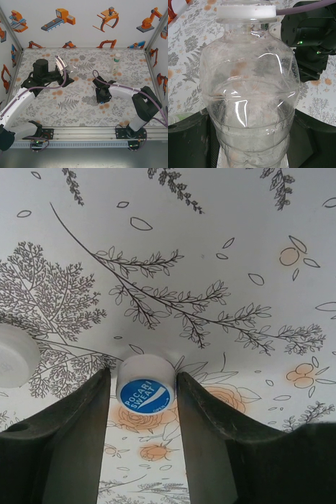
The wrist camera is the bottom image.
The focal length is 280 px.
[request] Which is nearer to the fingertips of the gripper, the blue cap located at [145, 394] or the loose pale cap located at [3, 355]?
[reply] The blue cap is the closer one.
